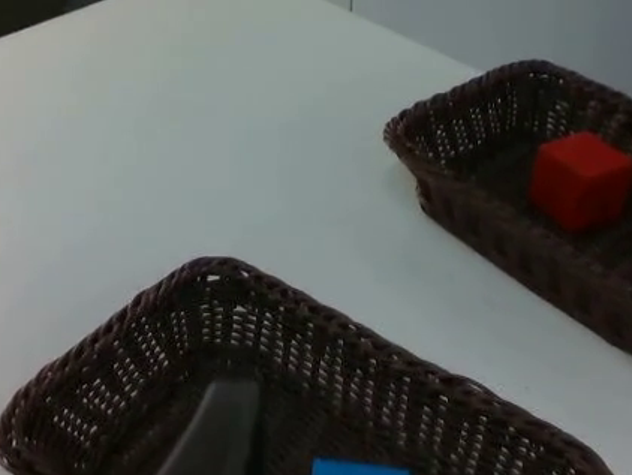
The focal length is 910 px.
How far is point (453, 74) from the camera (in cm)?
89.9
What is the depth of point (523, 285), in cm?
65.7
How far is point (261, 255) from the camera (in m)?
0.69
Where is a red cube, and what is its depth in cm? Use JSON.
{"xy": [581, 183], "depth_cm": 64.9}
